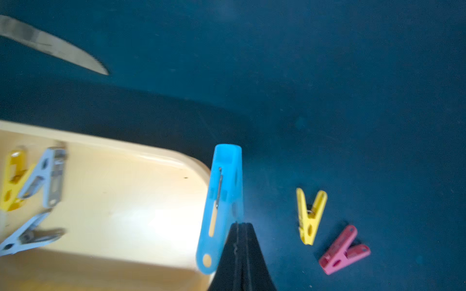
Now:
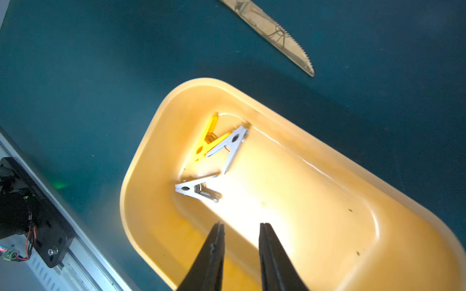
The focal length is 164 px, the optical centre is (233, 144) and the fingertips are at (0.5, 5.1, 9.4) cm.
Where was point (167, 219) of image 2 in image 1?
out of view
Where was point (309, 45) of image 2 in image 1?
[93, 46]
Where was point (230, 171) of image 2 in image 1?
[63, 199]
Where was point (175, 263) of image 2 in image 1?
out of view
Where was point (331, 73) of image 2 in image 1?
[125, 67]
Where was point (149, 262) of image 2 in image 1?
out of view
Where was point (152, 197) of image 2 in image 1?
out of view
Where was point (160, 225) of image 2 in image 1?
out of view
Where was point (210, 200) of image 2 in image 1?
[51, 241]
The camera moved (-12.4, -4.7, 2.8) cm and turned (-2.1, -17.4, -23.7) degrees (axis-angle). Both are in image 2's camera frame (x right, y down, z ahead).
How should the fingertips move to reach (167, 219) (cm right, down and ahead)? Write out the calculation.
In image 1: out of view, so can't triangulate
Depth ≈ 18.4 cm
Right of the camera ≈ -7.4 cm
Down from the camera ≈ 7.9 cm
Offset = (right, down, depth) - fingertips = (-7.4, 7.9, 18.4) - (0.5, 5.1, 9.4) = (-7.9, 2.8, 9.0) cm
Would closing now pinch that exact spot? no
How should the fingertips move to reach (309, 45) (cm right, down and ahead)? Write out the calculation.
In image 1: (93, 46)
Lens distortion: small
With the camera's turn undone = (93, 46) rotated by (2.1, 17.4, 23.7) degrees = (202, 20)
Shift in x = 202 - 309 = -107 px
Pixels from centre = 202 - 233 = -31 px
Depth = (focal length * move right - pixels from centre * move ahead) / shift = (164 * (-12.4) - (-31) * 2.8) / (-107) = (-2033.6 - (-86.8)) / (-107) = -1946.8 / (-107) = 18.2 cm
Right of the camera ≈ 8.4 cm
Down from the camera ≈ -10.3 cm
Offset = (right, down, depth) - fingertips = (8.4, -10.3, 18.2) - (0.5, 5.1, 9.4) = (7.9, -15.4, 8.8) cm
Would closing now pinch that exact spot? no
